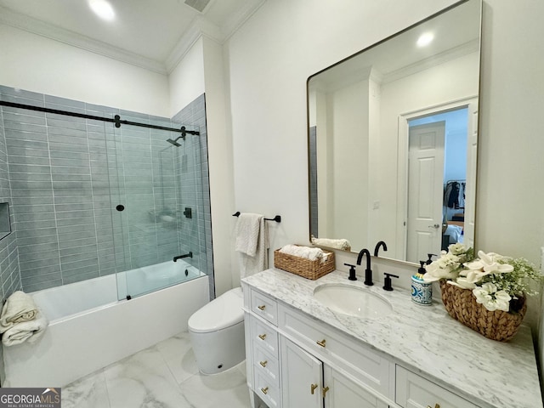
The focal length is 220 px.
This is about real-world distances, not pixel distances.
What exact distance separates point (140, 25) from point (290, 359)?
9.44ft

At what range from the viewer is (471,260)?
861mm

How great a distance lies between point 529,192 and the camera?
2.56 feet

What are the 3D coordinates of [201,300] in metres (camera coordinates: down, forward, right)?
(1.01, 2.29, -0.74)

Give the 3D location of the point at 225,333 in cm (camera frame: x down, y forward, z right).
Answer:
(93, 158, -33)

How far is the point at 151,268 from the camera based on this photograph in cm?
231

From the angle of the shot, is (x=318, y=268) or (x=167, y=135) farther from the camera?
(x=167, y=135)

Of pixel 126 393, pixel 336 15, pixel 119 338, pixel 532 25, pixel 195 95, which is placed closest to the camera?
pixel 532 25

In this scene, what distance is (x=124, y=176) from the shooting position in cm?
224

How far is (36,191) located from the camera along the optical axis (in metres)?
2.07

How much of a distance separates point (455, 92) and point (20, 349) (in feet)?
9.34

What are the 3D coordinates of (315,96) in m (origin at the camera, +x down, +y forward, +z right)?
(-0.69, 1.40, 0.28)

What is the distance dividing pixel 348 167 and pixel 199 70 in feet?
5.83

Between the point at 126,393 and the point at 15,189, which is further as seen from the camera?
the point at 15,189

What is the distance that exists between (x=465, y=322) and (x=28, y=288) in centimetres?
323

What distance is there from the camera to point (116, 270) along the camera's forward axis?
7.33 feet

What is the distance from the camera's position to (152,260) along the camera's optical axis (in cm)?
234

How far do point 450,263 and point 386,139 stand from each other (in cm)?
64

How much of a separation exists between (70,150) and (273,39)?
2.24m

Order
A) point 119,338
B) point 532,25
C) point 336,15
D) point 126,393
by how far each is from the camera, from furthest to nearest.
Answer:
1. point 119,338
2. point 126,393
3. point 336,15
4. point 532,25

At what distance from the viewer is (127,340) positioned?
6.14ft

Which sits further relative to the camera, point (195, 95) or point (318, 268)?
point (195, 95)

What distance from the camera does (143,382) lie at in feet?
5.22
